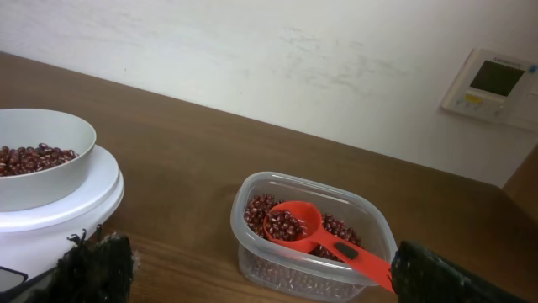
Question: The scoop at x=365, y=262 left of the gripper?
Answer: No.

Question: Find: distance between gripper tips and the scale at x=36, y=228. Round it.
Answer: I'd put it at 0.24 m.

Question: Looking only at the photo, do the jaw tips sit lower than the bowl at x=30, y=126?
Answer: Yes.

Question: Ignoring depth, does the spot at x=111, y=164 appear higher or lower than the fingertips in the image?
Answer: In the image, the spot at x=111, y=164 appears higher than the fingertips.

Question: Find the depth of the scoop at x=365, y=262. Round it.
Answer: Estimated at 0.22 m.

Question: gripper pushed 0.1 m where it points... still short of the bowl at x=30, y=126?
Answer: Yes.

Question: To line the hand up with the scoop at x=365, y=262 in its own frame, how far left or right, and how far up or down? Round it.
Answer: It's 0.08 m to the right and 0.10 m down.

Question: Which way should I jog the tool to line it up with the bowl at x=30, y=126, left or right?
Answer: Left, no doubt.

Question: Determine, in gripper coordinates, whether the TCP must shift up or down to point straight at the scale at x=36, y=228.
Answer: In the gripper frame, the vertical direction toward the scale at x=36, y=228 is down.

